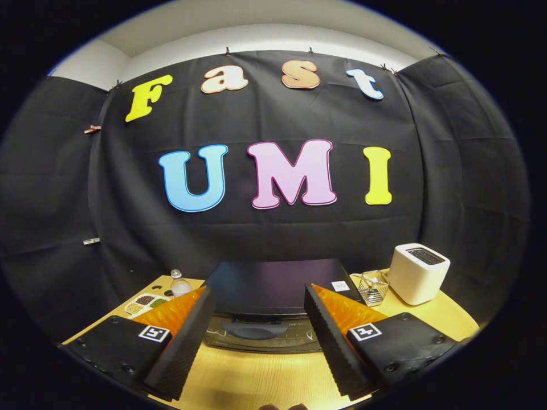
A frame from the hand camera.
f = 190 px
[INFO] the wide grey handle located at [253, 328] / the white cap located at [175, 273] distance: 30.6 centimeters
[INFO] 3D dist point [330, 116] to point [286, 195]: 47.7 centimeters
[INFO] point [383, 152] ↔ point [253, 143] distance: 62.3 centimeters
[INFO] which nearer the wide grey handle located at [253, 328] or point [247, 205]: the wide grey handle located at [253, 328]
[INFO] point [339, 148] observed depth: 76.2 centimeters
